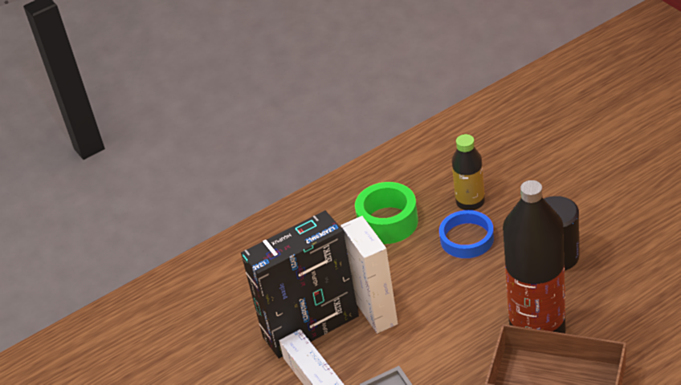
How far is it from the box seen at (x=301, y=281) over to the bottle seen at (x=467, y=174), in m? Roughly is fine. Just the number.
0.4

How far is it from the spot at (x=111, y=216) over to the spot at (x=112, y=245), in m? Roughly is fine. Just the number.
0.1

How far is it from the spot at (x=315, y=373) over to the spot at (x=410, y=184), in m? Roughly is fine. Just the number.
0.5

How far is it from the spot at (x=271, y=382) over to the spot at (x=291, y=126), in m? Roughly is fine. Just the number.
1.6

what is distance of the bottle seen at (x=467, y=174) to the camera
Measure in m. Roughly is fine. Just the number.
2.3

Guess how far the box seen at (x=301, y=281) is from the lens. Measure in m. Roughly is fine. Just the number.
2.1

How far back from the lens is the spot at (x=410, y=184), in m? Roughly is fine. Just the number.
2.4

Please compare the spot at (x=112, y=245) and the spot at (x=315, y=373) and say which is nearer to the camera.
spot at (x=315, y=373)

